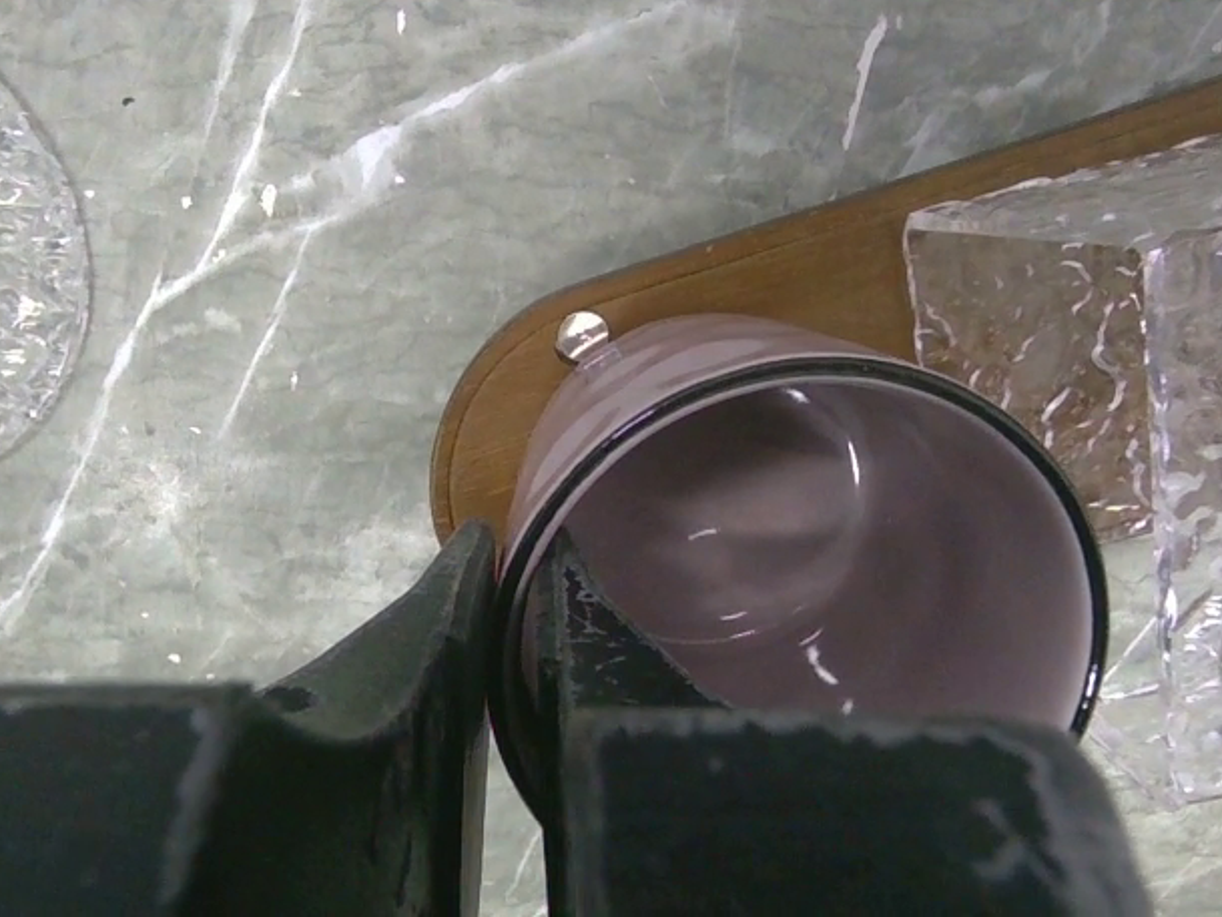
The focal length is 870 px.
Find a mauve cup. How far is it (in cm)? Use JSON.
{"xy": [823, 520], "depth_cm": 19.1}
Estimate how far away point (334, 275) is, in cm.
21.5
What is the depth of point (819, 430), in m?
0.190
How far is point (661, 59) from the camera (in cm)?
20.4
